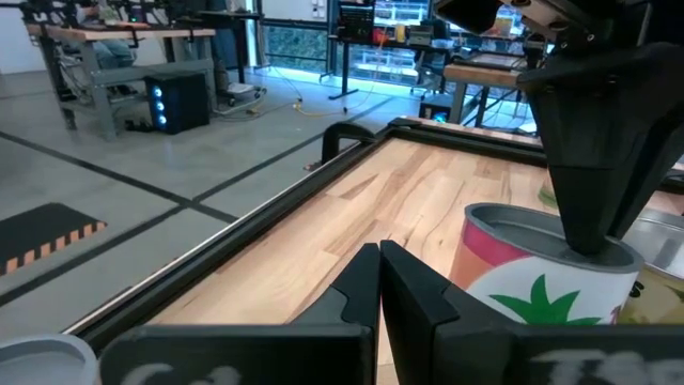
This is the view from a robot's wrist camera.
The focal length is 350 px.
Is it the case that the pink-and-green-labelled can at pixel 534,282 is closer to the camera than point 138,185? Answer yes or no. Yes
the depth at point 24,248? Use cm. It's 167.1 centimetres away.
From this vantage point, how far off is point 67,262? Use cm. Point 67,262 sits about 159.4 centimetres away.
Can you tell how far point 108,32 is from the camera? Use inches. The camera is 106.9 inches from point 108,32.
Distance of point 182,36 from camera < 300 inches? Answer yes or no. Yes
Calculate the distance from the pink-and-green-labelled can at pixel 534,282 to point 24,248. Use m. They're about 2.264 metres apart.
